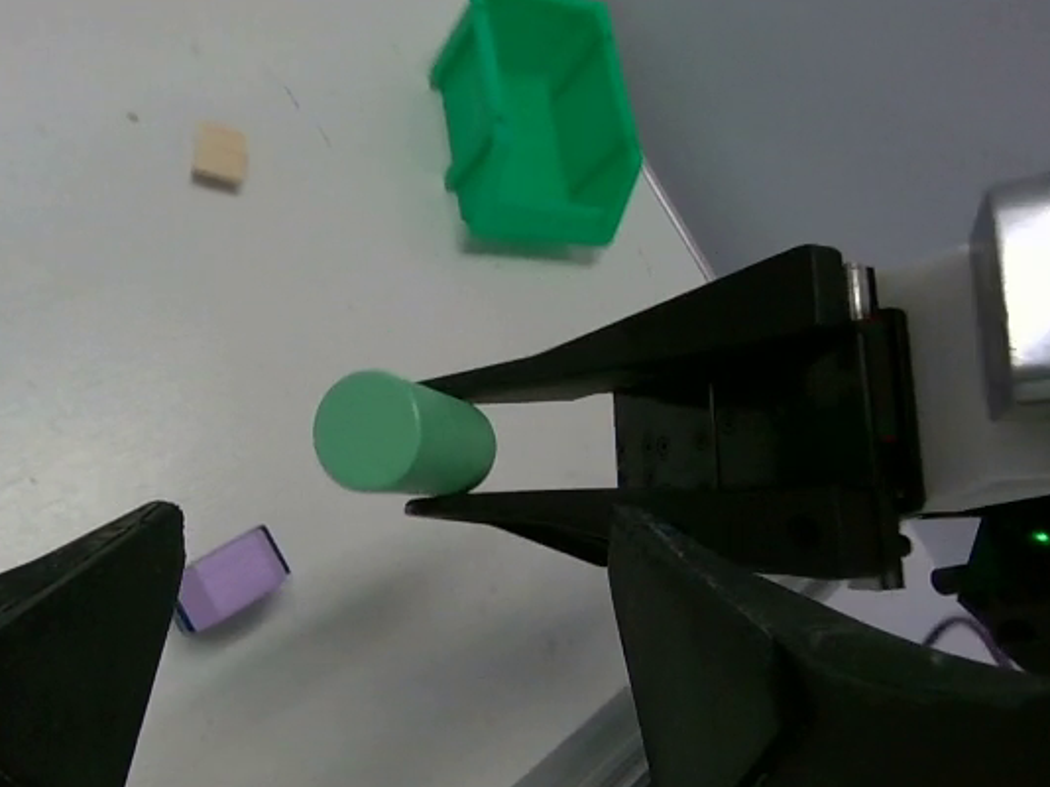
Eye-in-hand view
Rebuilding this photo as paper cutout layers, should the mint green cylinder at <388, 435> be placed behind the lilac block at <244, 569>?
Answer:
no
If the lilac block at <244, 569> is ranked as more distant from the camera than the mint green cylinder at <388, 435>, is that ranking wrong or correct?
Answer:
correct
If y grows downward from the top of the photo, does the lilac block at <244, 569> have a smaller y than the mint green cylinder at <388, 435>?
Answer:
no
